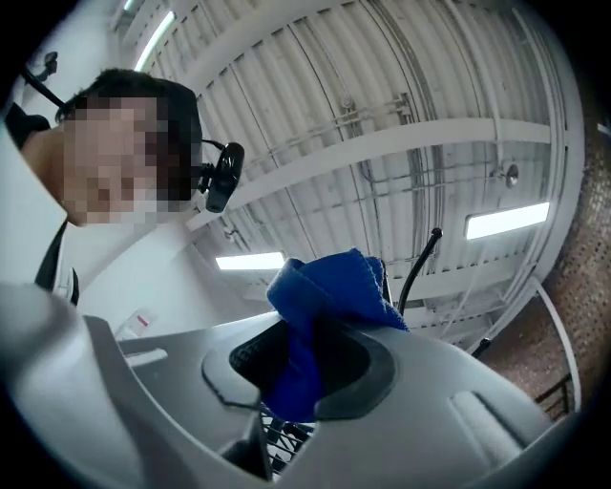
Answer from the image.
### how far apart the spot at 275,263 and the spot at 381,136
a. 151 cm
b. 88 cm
a.

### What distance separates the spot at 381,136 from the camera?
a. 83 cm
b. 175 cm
a.

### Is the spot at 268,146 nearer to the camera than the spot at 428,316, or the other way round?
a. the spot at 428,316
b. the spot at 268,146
b.

